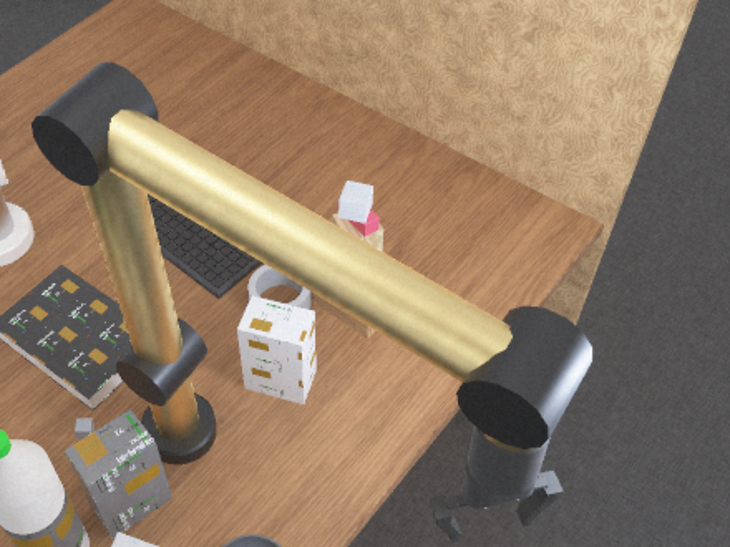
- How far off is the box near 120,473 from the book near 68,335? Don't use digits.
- thirty-five centimetres
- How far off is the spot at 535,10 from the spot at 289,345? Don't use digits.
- sixty-four centimetres
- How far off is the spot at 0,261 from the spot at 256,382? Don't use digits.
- fifty-one centimetres
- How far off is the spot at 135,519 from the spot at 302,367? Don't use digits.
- thirty-two centimetres
